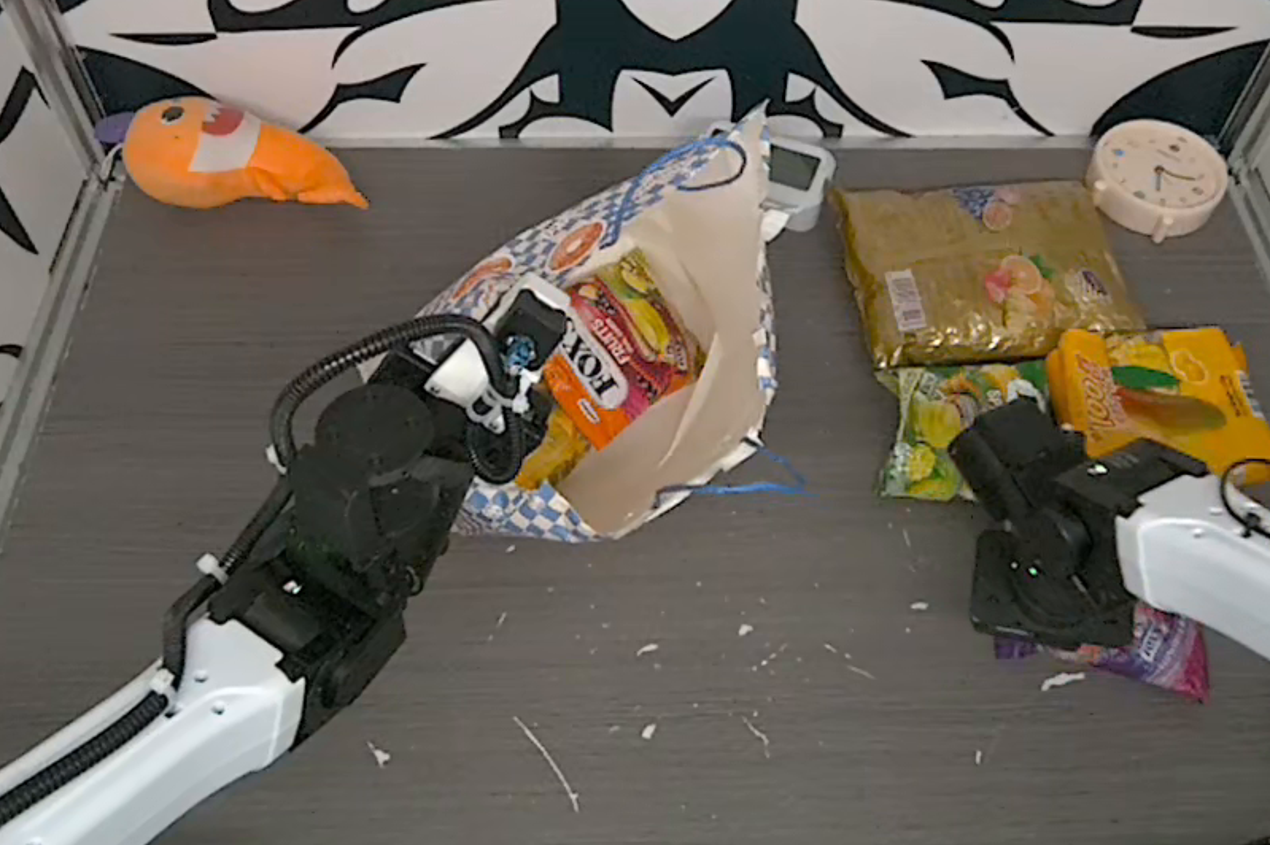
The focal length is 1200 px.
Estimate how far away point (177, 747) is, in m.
0.516
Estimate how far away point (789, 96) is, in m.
1.245
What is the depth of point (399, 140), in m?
1.268
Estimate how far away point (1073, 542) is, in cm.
64.8
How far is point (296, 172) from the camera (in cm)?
116.3
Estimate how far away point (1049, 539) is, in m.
0.662
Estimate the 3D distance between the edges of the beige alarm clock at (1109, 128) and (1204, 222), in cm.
13.1
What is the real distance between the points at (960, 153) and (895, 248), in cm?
19.7
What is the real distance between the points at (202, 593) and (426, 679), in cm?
31.8
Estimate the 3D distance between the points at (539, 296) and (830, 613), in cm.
41.9
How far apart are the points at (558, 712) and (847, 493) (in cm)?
29.3
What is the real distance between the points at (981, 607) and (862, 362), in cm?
27.9
